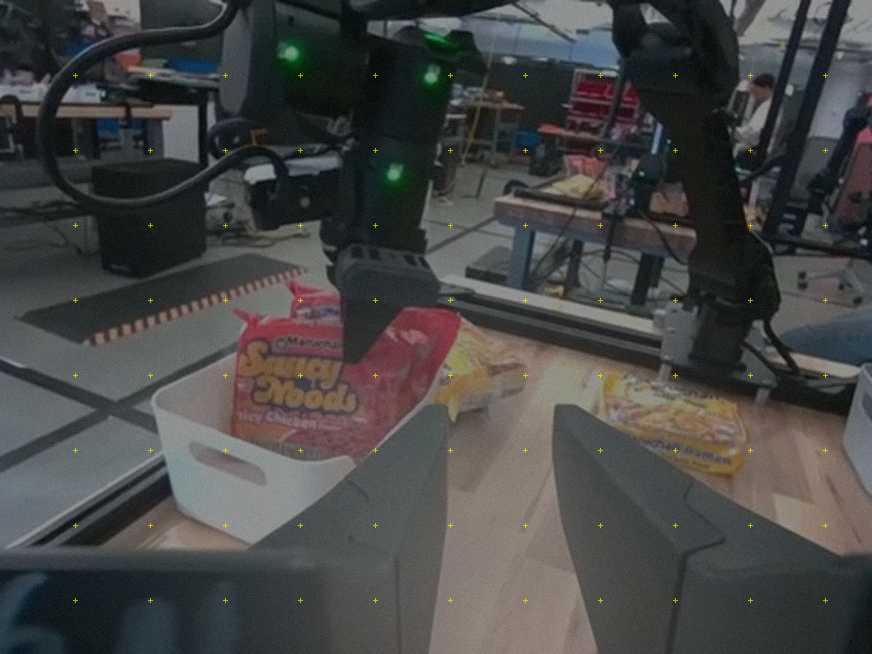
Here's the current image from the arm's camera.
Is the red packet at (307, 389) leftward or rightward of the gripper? left
